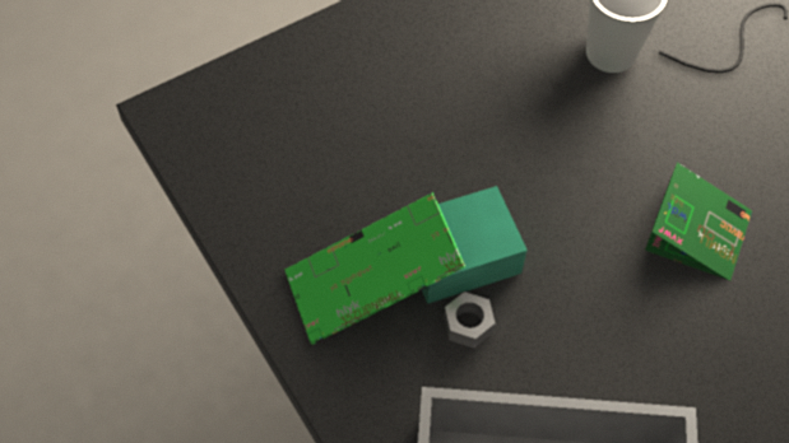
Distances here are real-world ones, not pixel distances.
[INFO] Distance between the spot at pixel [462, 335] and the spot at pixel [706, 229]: 9.7 inches
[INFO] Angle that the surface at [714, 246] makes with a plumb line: 67°
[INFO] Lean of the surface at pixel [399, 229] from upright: 68°
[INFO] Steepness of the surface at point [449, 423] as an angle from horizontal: 90°
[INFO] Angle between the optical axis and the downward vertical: 30°
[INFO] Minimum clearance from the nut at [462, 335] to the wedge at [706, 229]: 6.1 inches
